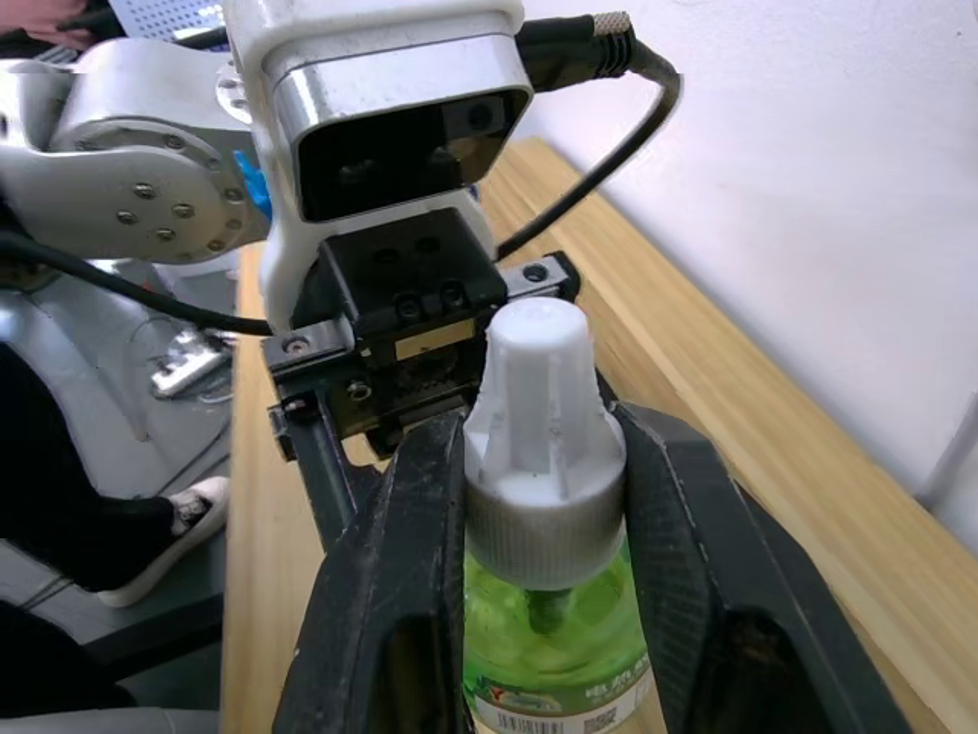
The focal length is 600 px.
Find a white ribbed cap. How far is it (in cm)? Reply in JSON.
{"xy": [535, 430], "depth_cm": 8.3}
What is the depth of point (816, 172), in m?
0.25
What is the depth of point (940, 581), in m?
0.22
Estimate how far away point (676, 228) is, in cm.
37.8
